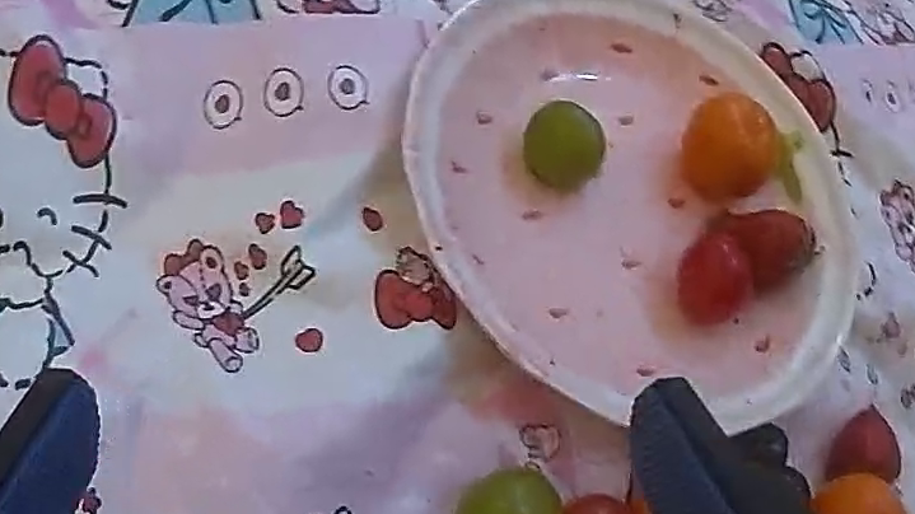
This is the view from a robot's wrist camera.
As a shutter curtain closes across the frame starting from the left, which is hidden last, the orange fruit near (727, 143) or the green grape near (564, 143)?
the orange fruit
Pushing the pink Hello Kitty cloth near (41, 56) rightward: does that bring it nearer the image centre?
yes
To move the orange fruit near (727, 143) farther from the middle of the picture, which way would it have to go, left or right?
right
